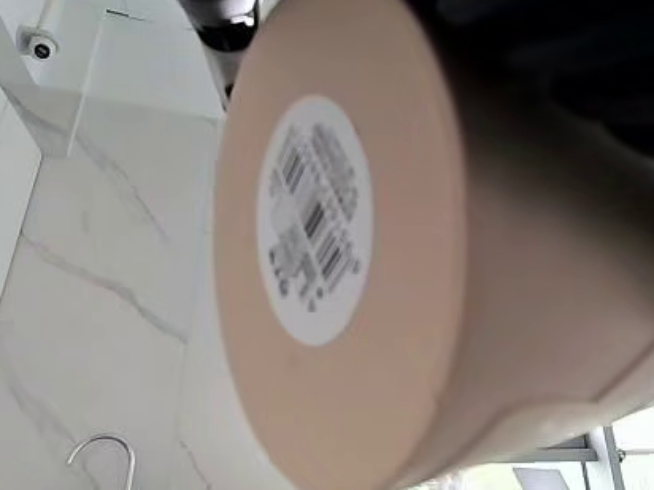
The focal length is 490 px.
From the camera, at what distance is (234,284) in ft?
0.345

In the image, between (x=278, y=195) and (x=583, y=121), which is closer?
(x=583, y=121)

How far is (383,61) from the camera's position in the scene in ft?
0.222

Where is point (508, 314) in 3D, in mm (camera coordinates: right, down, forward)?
(24, 9, 63)

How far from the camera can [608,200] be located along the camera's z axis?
66 millimetres

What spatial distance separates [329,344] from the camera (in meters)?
0.080

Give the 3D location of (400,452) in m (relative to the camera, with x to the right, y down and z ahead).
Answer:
(0.010, 0.028, 0.066)

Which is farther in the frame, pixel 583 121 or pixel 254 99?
pixel 254 99

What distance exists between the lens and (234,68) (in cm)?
11.1

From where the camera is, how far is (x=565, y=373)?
7.1 centimetres

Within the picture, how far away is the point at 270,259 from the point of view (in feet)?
0.308

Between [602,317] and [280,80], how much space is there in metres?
0.066

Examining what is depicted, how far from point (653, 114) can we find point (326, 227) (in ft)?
0.159

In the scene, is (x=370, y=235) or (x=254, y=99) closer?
(x=370, y=235)

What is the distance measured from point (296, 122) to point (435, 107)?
3.0 cm

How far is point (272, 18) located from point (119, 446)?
237.0cm

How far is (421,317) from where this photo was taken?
6.4cm
